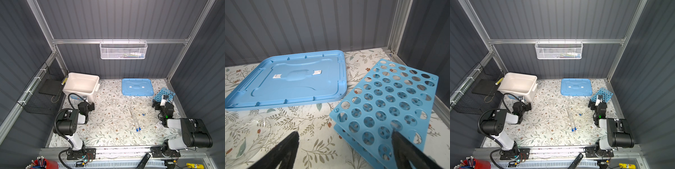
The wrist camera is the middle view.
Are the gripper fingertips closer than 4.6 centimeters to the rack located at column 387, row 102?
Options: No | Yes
No

